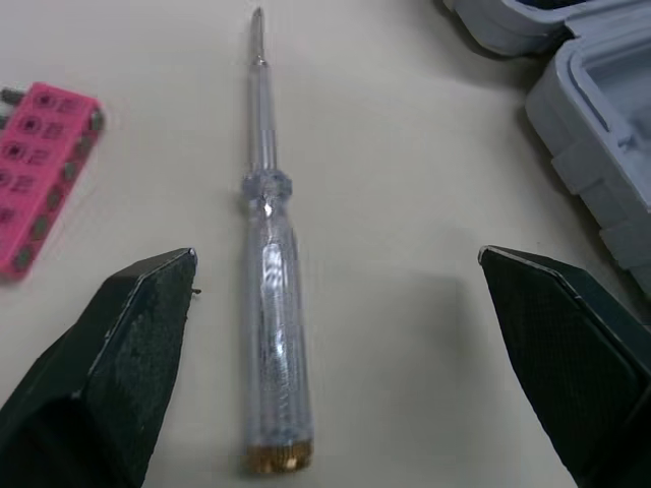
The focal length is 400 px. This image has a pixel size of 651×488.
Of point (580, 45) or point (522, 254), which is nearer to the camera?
point (522, 254)

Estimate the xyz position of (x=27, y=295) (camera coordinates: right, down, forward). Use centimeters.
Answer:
(-7.3, 1.3, 9.7)

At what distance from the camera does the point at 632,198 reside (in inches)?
4.11

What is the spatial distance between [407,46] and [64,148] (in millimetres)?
110

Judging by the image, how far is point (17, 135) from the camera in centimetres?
10.5

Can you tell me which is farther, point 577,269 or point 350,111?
point 350,111

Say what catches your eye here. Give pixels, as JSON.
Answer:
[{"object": "clear screwdriver", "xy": [269, 254]}]

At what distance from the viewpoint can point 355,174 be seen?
0.386ft

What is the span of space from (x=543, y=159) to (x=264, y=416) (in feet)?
0.365

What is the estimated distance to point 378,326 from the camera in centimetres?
10.3

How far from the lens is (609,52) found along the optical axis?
12.5cm

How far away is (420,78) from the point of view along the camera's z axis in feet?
0.432

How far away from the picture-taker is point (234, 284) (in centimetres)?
10.3

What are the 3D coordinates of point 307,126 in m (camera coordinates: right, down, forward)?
(-0.006, -0.035, 0.122)

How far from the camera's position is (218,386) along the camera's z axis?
0.307 ft

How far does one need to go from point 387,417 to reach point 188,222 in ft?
0.234

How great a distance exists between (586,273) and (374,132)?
73mm
